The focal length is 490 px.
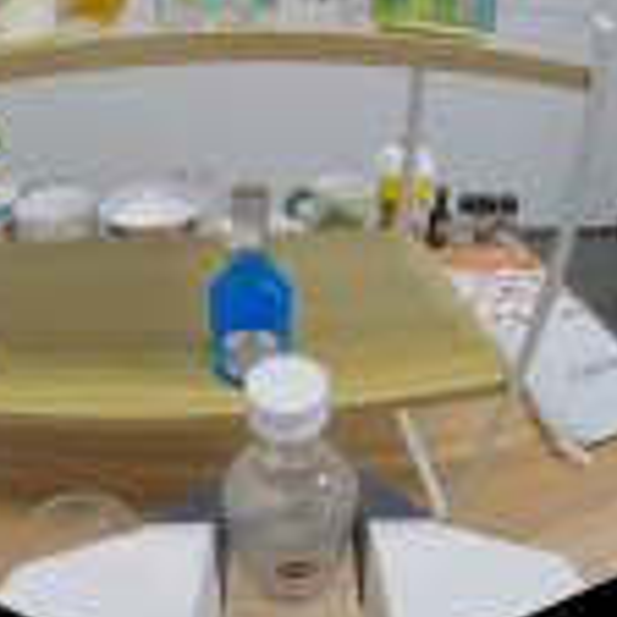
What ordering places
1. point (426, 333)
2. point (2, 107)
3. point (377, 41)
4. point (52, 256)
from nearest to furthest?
point (377, 41) → point (426, 333) → point (52, 256) → point (2, 107)

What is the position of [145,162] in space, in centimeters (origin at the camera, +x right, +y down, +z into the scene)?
(-69.4, -61.4, 190.8)

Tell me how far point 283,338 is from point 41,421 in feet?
0.432

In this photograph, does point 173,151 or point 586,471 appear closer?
point 586,471

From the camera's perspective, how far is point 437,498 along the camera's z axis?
36.2cm

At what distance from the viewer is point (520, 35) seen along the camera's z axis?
6.006ft

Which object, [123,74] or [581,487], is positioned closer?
[581,487]

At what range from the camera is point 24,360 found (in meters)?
0.241

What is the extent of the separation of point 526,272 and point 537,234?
207.8 centimetres

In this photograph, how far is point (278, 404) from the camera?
8.8 centimetres

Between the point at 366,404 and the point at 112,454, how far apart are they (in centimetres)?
25.3

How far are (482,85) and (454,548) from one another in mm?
2285

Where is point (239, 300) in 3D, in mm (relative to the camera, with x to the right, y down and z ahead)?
(-31, -3, 214)

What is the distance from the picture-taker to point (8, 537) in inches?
11.43

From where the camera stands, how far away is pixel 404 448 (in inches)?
16.19

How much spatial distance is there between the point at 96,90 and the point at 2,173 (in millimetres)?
605

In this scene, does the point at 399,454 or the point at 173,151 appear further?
the point at 173,151

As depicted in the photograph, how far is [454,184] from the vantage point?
222.8 centimetres

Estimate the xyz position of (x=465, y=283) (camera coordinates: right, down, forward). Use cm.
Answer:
(21.8, -3.0, 64.6)

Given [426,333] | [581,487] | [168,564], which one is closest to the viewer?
[168,564]

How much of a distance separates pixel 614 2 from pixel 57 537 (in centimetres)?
291.6

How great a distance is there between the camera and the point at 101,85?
5.504ft

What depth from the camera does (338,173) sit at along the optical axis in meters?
2.094
